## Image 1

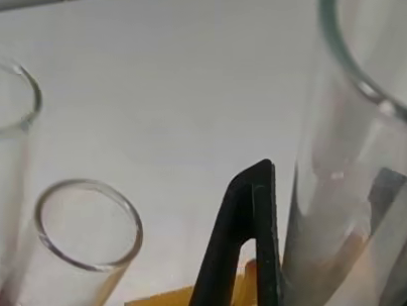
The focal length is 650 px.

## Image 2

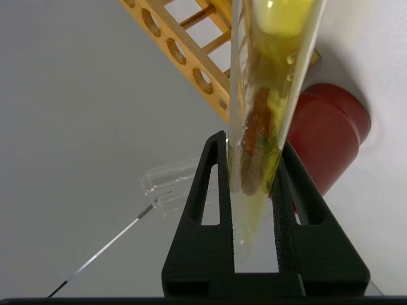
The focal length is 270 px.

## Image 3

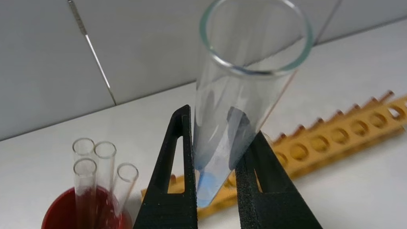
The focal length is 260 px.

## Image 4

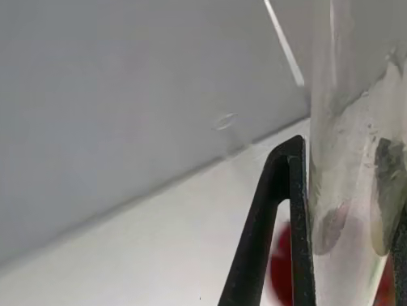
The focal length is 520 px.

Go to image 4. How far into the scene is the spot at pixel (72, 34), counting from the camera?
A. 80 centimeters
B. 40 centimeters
B
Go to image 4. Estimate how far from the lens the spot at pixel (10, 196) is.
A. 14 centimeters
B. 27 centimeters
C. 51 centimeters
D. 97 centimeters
C
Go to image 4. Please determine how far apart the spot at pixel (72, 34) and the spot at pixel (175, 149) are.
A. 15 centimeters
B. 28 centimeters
A
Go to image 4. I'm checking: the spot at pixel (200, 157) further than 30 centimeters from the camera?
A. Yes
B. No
A
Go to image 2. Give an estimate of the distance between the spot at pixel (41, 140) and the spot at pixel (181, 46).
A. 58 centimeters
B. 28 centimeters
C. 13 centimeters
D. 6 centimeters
B
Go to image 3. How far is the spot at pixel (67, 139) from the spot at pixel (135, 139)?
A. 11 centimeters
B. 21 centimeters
A
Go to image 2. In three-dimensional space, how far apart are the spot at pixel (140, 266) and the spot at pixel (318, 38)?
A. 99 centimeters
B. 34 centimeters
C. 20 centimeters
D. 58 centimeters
B
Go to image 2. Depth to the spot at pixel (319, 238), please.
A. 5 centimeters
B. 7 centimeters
B
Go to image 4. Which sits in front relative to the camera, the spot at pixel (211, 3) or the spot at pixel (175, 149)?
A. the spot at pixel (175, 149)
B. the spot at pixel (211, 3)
B
